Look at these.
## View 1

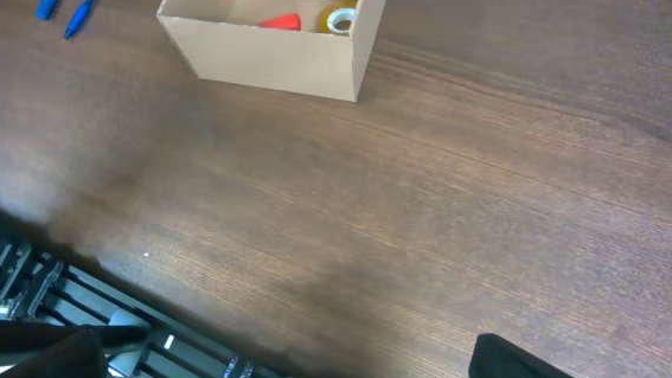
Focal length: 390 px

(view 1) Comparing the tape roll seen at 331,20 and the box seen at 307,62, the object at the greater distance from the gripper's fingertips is the tape roll.
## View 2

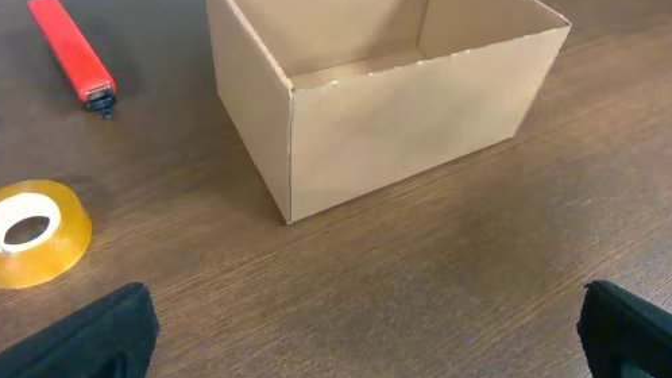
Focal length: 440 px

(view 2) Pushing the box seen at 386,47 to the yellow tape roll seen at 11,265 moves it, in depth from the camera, closer
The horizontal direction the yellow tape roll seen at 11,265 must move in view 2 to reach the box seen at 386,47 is right.
